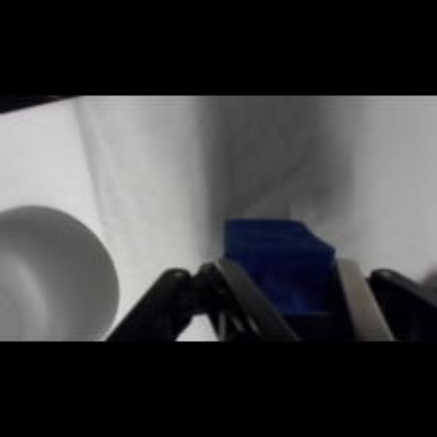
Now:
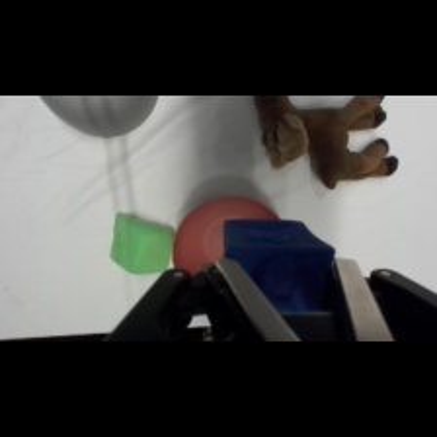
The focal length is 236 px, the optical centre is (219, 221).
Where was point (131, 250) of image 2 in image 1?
out of view
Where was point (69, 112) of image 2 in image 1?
out of view
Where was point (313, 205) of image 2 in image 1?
out of view
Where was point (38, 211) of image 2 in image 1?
out of view
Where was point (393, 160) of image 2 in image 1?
out of view
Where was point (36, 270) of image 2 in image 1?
out of view
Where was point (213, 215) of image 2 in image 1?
out of view
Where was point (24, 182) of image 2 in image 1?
out of view
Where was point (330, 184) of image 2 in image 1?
out of view
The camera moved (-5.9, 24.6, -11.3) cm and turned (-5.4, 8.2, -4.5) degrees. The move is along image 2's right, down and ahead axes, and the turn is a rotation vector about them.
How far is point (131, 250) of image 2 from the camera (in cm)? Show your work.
Same point in image 1: out of view, so can't triangulate
Depth ≈ 36.5 cm
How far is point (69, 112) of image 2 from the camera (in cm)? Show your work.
Same point in image 1: out of view, so can't triangulate
Depth ≈ 30.6 cm
